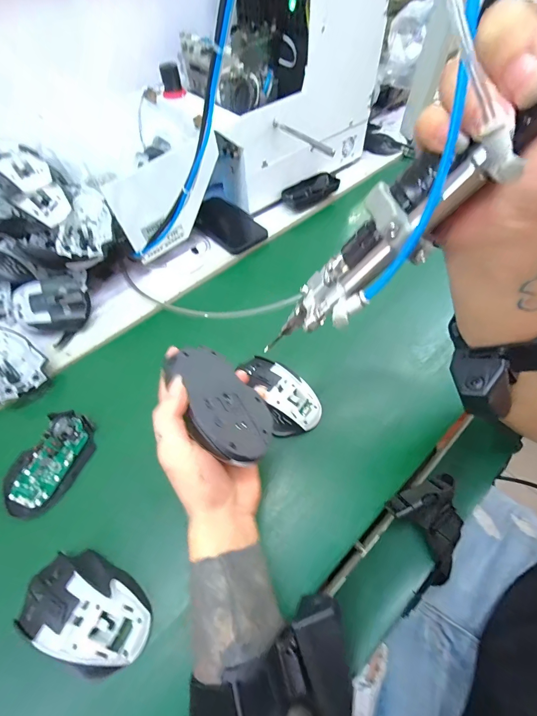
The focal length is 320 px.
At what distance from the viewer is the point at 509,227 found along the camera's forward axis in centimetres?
17.1

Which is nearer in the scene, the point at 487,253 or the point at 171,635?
the point at 487,253

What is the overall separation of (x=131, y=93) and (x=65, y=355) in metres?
0.44

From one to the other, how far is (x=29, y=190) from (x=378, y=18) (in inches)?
22.23

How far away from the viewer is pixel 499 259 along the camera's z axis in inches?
7.27

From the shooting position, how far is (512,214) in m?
0.17

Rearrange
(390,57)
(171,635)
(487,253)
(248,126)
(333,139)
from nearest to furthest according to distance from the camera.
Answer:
(487,253), (171,635), (248,126), (333,139), (390,57)

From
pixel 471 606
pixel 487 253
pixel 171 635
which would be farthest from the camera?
pixel 471 606

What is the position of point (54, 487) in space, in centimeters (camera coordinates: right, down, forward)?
(-23.3, 14.2, 34.4)

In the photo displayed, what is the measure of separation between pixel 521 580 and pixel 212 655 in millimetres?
359

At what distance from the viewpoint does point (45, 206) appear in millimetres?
423

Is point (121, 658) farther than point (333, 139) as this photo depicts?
No

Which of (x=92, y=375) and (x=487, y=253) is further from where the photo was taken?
(x=92, y=375)

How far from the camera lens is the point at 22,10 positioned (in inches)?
17.22

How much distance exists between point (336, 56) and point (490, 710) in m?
0.85

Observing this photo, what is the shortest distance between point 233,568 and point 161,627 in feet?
0.44

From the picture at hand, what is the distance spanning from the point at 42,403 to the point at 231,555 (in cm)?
32.2

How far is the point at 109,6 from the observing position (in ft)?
1.55

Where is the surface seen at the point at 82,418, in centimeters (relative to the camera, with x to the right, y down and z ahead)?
(-22.5, 7.4, 38.5)

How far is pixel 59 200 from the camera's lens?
1.373 ft

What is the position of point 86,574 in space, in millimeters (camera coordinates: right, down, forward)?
(-162, 194, 278)

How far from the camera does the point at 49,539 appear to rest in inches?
12.49

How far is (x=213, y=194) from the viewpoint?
0.64m
